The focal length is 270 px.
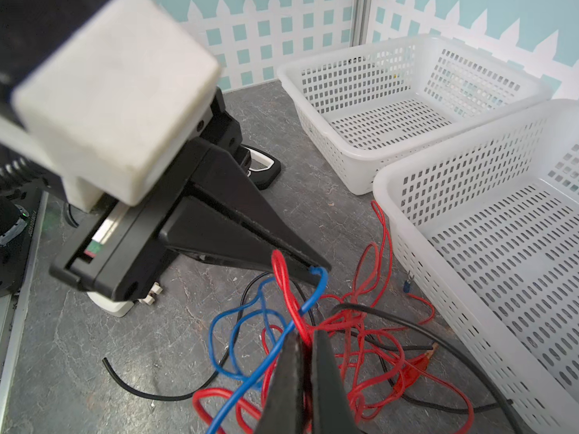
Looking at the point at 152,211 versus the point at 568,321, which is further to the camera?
the point at 568,321

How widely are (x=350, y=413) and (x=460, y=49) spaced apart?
0.581m

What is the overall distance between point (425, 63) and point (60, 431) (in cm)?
70.4

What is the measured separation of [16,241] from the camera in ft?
1.188

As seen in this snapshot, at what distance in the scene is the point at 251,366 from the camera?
265 millimetres

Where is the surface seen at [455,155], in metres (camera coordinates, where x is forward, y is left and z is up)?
(0.289, -0.192, 0.066)

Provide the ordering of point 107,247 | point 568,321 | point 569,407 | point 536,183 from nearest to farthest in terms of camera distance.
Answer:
point 107,247 → point 569,407 → point 568,321 → point 536,183

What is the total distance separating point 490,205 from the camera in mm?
352

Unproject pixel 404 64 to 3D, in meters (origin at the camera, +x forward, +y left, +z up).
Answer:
(0.500, -0.232, 0.287)

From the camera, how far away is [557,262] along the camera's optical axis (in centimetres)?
29.4

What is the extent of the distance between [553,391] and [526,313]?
154 mm

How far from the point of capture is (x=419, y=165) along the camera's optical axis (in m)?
0.272

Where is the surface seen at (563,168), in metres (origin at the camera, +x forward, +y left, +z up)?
(0.345, -0.386, 0.063)

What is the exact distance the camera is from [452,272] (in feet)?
0.636

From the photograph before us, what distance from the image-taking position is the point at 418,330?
25.7 cm

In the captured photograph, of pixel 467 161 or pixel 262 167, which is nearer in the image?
pixel 467 161

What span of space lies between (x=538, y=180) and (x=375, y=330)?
33.8cm

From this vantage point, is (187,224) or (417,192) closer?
(187,224)

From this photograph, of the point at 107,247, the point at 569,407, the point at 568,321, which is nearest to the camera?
the point at 107,247

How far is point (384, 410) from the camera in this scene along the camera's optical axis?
0.773ft

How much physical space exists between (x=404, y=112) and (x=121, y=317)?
541mm

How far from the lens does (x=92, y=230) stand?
11.0cm

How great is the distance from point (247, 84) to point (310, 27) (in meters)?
0.214
